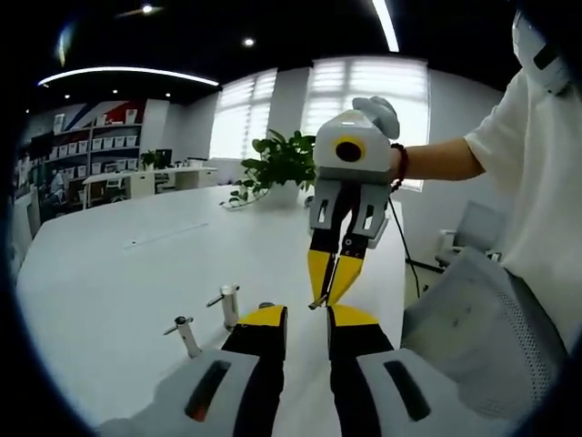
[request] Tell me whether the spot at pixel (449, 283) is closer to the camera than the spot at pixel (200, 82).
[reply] Yes.
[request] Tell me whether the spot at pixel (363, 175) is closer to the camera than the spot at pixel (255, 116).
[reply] Yes.
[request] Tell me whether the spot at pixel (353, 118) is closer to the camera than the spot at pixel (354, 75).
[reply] Yes.
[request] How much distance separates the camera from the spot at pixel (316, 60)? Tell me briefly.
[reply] 2.30 m or so.
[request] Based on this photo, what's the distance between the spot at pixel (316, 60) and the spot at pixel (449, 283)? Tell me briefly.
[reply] Looks like 3.40 m.
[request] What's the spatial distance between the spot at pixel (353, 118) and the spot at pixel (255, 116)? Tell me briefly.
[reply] Around 3.63 m, point to point.
